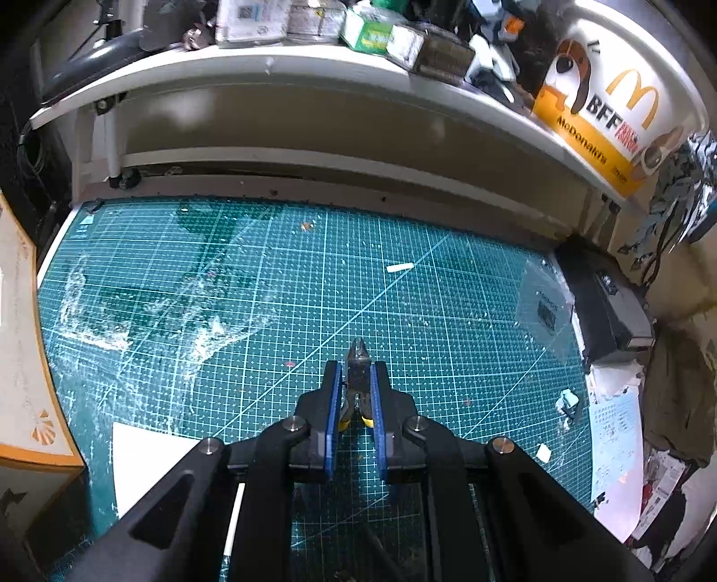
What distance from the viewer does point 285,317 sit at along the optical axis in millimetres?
185

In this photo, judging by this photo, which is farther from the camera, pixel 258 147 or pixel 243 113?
pixel 258 147

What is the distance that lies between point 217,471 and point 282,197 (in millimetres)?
235

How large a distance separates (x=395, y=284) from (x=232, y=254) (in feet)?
0.432

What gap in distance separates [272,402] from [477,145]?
301mm

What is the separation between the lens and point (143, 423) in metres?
0.124

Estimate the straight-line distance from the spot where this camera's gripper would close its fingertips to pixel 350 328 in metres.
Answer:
0.063

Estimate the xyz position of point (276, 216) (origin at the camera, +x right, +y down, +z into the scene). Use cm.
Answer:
(-7.1, -7.2, 22.6)

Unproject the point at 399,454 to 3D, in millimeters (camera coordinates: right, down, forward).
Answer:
(11, 41, 65)

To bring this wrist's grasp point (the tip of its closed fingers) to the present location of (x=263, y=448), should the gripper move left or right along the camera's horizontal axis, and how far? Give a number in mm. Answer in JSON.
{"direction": "left", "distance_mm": 25}

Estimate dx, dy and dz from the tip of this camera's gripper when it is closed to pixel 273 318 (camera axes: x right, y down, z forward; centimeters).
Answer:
(-5.7, -2.2, 5.1)

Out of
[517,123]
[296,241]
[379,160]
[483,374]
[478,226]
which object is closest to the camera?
[517,123]

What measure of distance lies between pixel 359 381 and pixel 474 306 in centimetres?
15.3

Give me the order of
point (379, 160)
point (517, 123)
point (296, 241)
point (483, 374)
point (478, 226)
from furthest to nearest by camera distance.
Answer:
point (478, 226)
point (379, 160)
point (296, 241)
point (483, 374)
point (517, 123)

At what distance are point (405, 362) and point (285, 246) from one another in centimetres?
12.8

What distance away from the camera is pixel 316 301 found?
0.195m

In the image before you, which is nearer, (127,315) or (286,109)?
(127,315)

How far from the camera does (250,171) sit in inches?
9.61

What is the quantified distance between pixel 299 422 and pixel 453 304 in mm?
180

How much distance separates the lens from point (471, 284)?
9.38 inches

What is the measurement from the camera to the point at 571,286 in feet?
0.908

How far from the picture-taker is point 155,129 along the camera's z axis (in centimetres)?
19.0

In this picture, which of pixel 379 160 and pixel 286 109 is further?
pixel 379 160

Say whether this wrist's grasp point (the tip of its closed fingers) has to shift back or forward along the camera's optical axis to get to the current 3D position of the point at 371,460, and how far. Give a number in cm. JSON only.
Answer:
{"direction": "forward", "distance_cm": 2.0}

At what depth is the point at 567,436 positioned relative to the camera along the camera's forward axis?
7.16 inches

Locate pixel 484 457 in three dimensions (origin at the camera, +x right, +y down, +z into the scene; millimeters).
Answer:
(36, 45, 64)

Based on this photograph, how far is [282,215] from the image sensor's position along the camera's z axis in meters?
0.228
